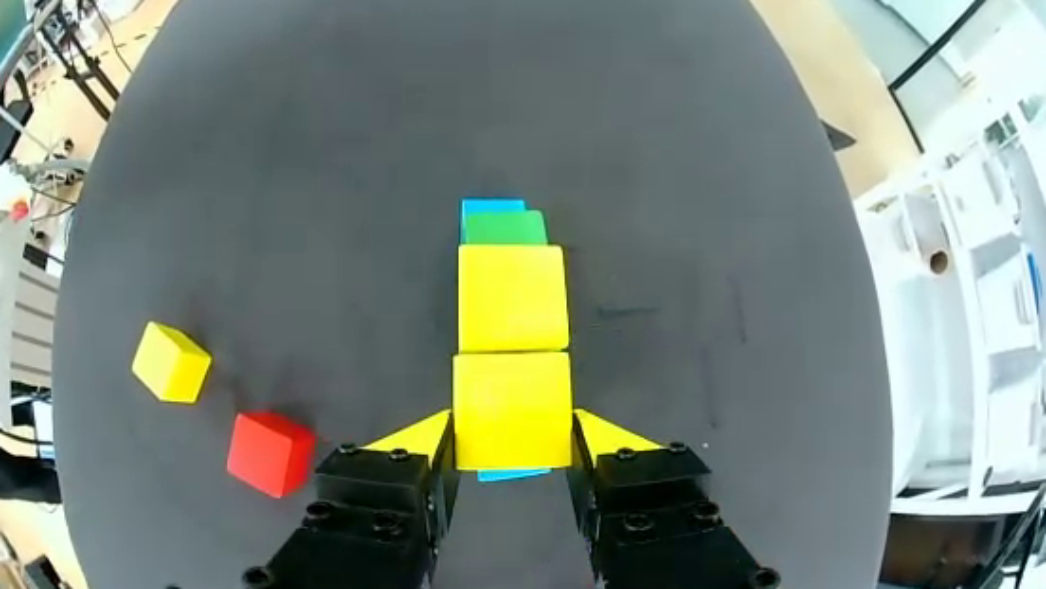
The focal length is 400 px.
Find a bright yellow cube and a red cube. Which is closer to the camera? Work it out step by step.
Bright yellow cube: pixel (512, 285), depth ≈ 11.0 cm
Red cube: pixel (273, 446), depth ≈ 13.2 cm
Depths: 11.0 < 13.2
Answer: bright yellow cube
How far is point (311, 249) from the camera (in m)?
0.188
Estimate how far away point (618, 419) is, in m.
0.185
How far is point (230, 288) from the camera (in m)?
0.174
